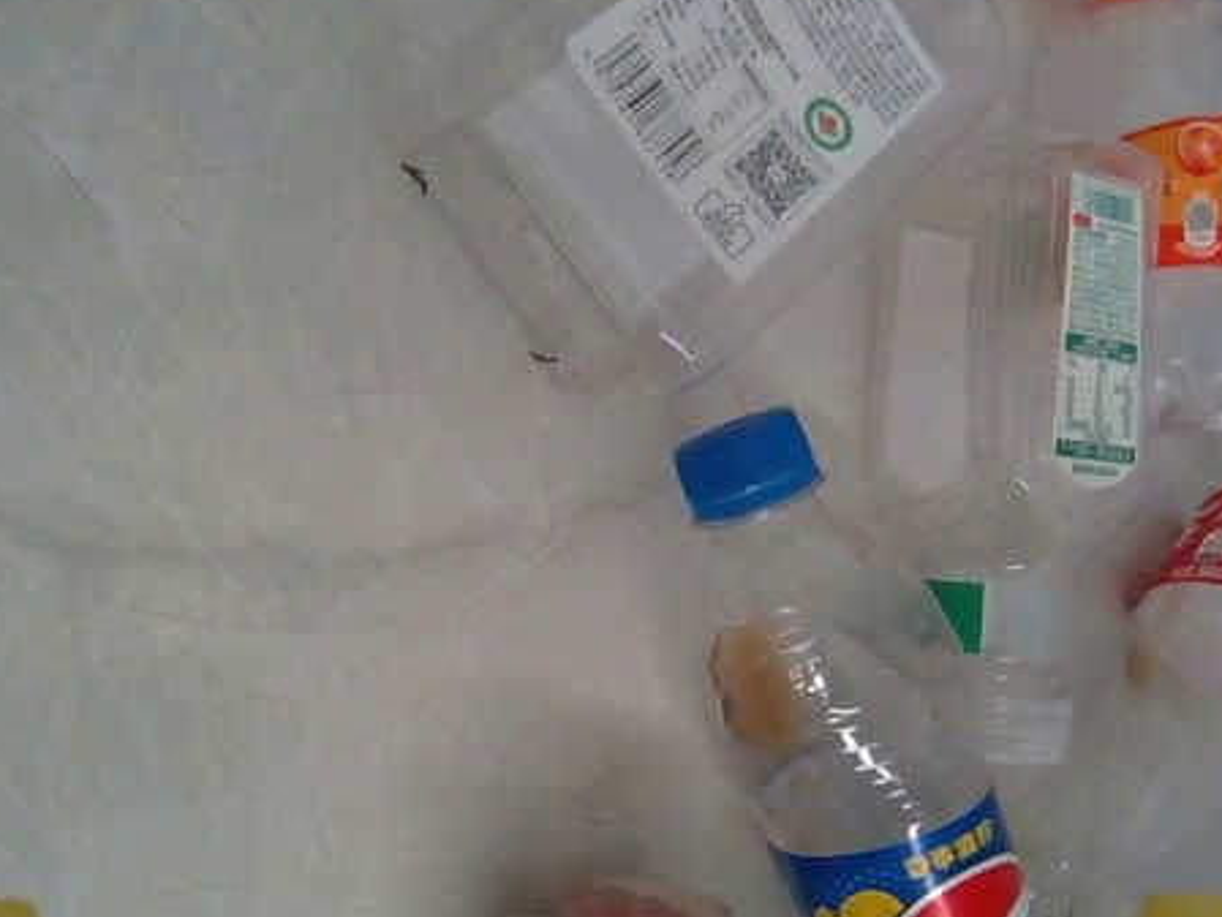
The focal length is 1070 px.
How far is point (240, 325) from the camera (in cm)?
22.9
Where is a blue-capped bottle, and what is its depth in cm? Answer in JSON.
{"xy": [850, 717], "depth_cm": 25.1}
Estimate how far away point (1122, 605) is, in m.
0.358
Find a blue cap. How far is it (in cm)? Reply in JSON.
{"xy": [752, 463], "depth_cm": 23.6}
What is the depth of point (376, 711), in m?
0.241
